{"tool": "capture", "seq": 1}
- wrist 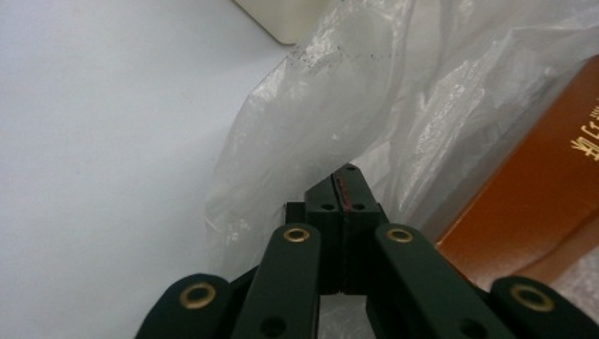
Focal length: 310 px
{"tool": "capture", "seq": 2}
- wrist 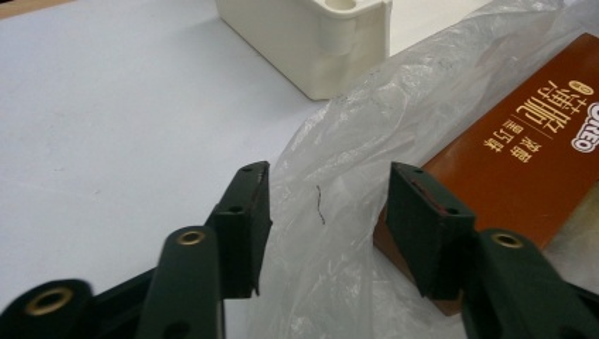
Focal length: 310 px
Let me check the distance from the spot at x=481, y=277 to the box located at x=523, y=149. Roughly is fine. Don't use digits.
eleven centimetres
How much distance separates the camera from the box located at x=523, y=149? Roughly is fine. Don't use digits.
fourteen centimetres
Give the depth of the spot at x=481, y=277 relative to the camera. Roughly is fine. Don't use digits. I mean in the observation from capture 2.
seven centimetres
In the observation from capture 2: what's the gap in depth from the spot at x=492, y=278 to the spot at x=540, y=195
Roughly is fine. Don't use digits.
seven centimetres
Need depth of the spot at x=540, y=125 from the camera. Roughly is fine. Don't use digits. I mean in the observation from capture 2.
fifteen centimetres
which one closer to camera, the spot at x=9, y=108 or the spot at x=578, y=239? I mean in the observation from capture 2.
the spot at x=578, y=239
